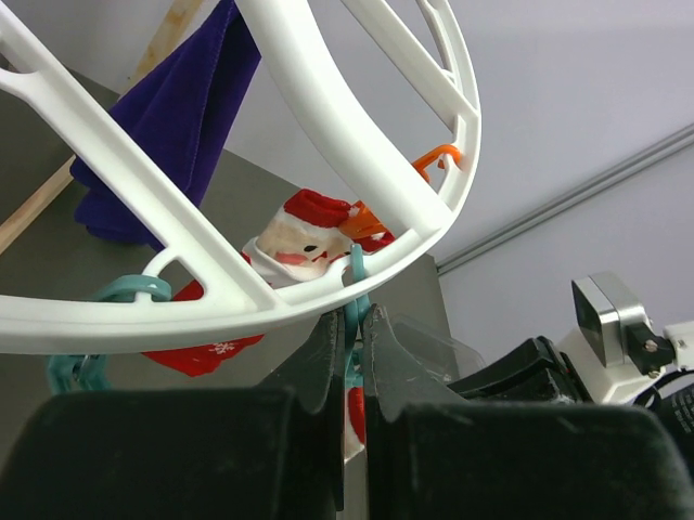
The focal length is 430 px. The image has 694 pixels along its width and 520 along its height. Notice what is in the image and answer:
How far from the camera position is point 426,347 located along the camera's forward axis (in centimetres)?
91.0

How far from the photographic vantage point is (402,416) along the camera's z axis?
1.47 inches

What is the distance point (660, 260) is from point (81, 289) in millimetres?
957

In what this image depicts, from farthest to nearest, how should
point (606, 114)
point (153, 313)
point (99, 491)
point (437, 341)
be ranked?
point (437, 341), point (606, 114), point (153, 313), point (99, 491)

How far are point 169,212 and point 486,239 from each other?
1.05m

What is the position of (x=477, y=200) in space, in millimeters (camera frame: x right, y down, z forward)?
(288, -138, 974)

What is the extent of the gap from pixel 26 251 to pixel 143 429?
1.845ft

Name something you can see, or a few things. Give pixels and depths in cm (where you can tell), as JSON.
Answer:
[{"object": "teal clip", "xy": [358, 263], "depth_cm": 13.6}, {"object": "orange clip", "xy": [435, 154]}]

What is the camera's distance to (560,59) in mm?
684

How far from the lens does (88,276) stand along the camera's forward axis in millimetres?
507

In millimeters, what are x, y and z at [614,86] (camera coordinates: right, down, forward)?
(460, -307, 737)

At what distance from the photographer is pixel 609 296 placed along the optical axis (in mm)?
231

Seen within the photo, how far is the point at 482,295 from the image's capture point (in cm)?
108.0

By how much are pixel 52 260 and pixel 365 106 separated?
1.704 ft

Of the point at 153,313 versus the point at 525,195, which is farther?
the point at 525,195

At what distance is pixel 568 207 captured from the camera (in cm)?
96.2

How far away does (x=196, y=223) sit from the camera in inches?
4.72

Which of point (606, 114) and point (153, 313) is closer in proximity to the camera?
point (153, 313)
